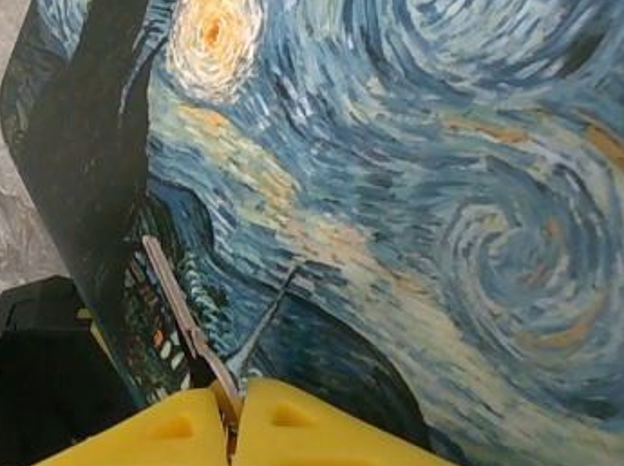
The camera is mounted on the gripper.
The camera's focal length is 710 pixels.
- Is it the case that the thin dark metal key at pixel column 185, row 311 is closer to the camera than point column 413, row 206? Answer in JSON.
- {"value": false}
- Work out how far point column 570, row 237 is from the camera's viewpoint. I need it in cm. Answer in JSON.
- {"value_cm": 7.5}
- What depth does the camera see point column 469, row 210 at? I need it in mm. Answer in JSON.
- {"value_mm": 82}
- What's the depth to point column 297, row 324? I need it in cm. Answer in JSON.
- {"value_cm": 9.7}
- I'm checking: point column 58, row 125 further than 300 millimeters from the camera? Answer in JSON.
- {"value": false}
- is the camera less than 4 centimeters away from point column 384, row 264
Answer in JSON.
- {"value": false}
